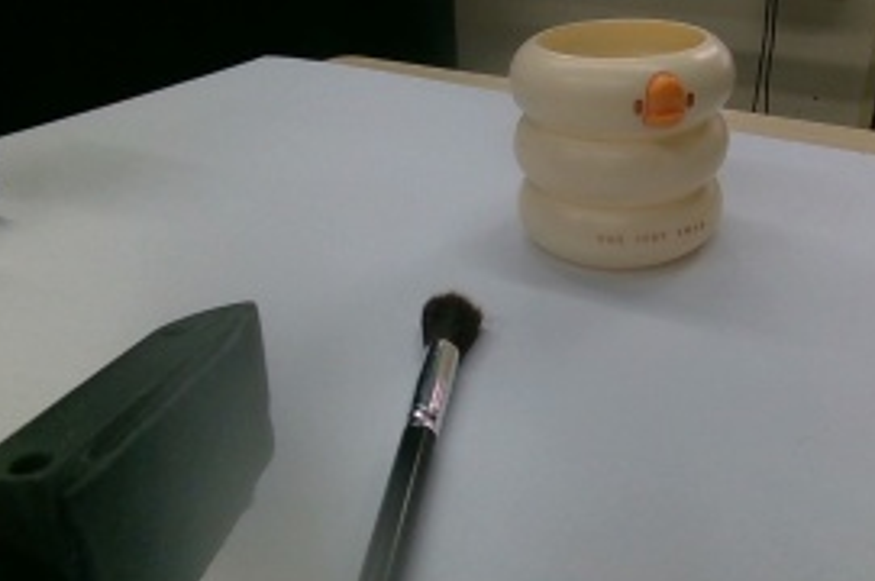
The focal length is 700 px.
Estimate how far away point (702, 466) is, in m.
0.233
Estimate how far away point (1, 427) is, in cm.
26.0
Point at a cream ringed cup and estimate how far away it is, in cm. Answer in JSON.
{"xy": [621, 150], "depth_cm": 30.5}
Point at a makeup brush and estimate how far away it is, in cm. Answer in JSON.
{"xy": [414, 459], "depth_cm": 22.9}
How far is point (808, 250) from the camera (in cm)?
35.0
